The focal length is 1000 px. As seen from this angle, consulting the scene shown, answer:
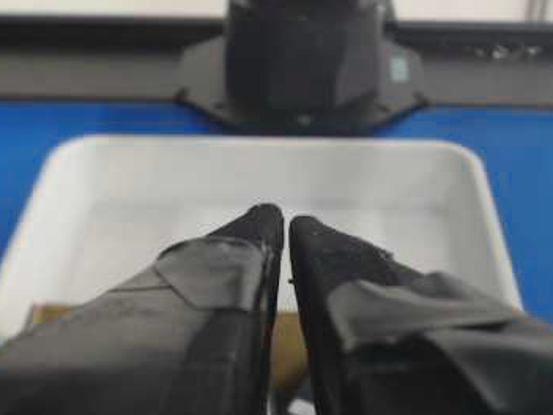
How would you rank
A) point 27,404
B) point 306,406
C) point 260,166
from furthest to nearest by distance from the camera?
point 260,166
point 306,406
point 27,404

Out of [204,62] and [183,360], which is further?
[204,62]

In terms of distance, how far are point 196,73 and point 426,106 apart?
0.182 meters

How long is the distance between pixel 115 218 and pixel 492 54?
0.414 meters

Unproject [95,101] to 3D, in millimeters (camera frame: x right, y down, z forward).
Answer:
(-138, -81, 772)

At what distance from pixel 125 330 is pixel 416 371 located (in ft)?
0.072

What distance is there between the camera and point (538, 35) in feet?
2.941

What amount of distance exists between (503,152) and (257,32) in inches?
7.81

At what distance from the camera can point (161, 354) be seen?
70 mm

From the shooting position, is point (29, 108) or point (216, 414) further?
point (29, 108)

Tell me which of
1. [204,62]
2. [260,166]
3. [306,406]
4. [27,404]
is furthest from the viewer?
[204,62]

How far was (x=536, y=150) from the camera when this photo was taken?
73.1 cm

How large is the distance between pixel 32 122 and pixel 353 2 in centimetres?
25.0

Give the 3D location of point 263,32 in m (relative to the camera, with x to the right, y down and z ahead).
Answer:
(-0.009, -0.124, 0.709)

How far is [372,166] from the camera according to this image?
645mm

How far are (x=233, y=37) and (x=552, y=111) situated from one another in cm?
26.0

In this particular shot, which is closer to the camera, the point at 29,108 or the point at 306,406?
the point at 306,406

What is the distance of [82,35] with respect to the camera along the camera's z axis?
34.38 inches

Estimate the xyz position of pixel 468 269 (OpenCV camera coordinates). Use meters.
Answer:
(0.111, 0.036, 0.576)

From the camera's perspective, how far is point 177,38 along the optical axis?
2.889ft

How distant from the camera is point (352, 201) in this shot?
65.1cm

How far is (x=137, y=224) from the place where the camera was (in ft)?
2.079

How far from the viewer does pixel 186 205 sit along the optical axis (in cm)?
65.1
